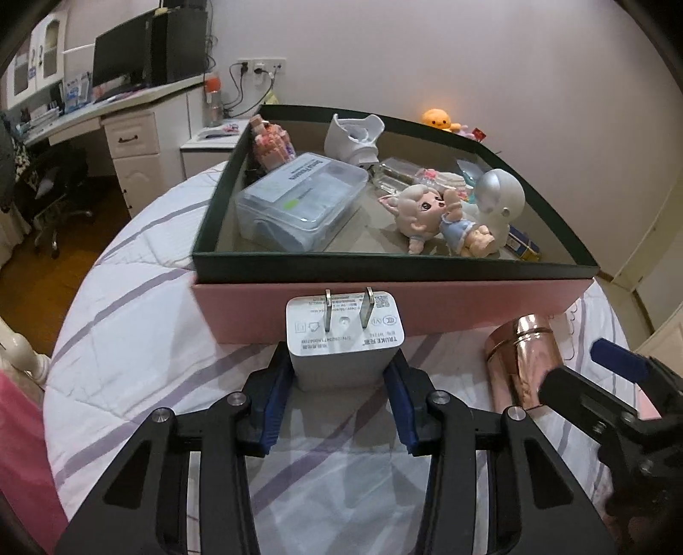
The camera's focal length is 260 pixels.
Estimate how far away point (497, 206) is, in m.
0.16
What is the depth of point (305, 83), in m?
0.99
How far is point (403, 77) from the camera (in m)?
0.93
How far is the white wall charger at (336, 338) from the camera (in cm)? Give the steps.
Physical span ≈ 3.9 cm
Edge pixels: (287, 344), (403, 331)
Apparent span = √((403 - 287)² + (344 - 331)²) = 117 px
Depth = focal length · physical span / apparent span = 260 · 3.9 / 117 = 8.7 cm
